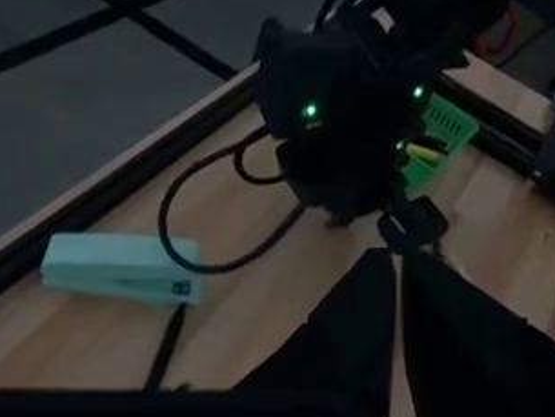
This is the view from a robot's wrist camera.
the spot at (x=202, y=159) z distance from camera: 58.7 cm.
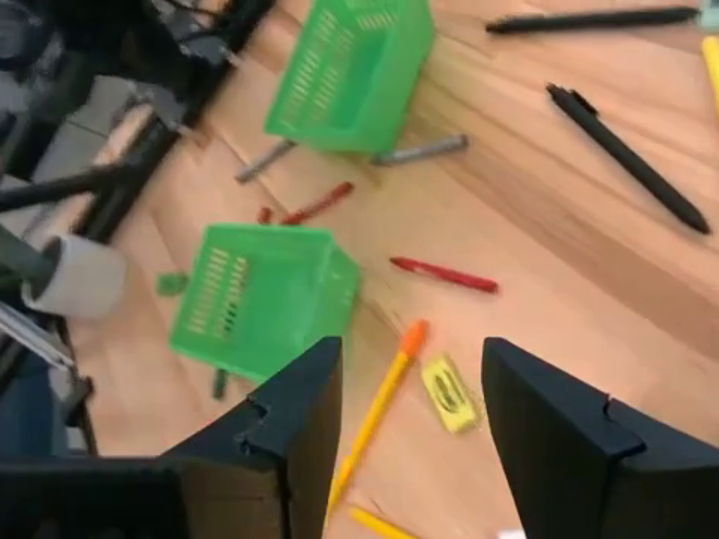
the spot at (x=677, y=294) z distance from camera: 25.5 cm.
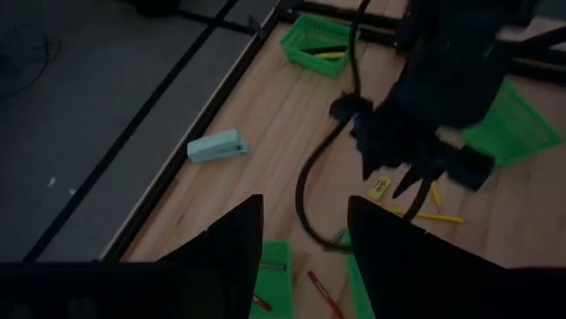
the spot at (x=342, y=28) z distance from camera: 65.0 cm.
